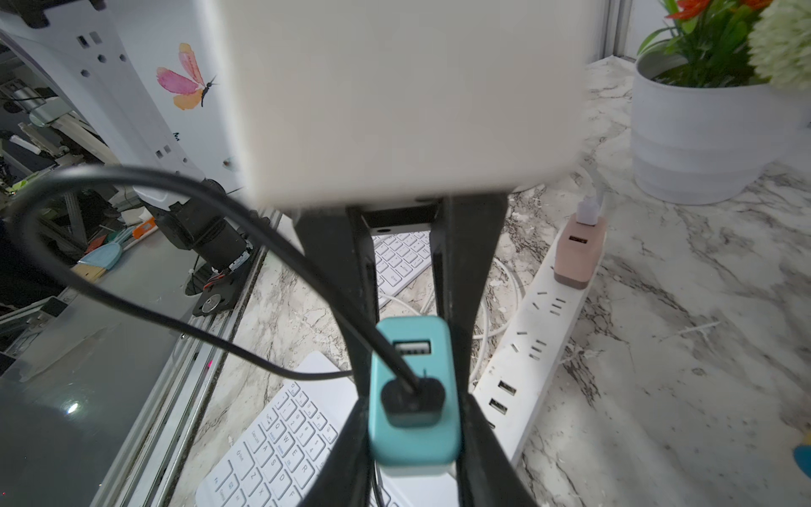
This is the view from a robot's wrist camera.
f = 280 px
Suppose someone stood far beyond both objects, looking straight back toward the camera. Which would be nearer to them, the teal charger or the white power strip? The white power strip
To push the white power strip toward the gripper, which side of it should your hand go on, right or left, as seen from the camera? Right
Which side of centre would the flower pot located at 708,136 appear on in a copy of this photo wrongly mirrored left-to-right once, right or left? Left
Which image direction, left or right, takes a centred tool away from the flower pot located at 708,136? Left
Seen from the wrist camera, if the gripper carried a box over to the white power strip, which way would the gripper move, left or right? Right
